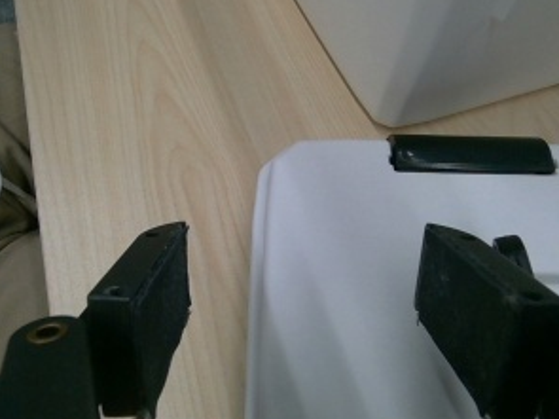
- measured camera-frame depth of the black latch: 16.7 centimetres
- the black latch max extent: 6.7 centimetres
